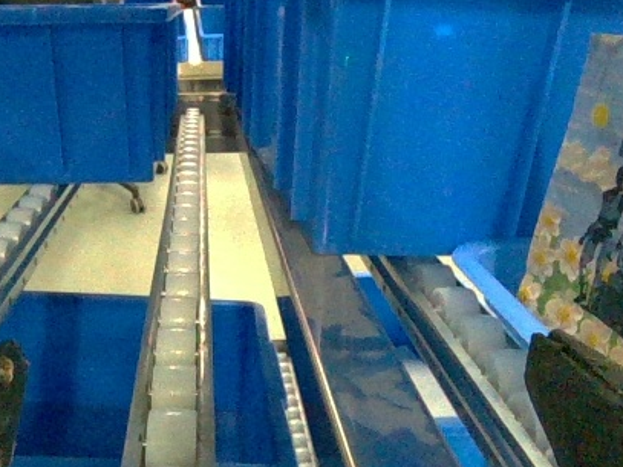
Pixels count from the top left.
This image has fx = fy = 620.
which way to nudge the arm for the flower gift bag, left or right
Right
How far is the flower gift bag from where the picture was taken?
Around 272 millimetres
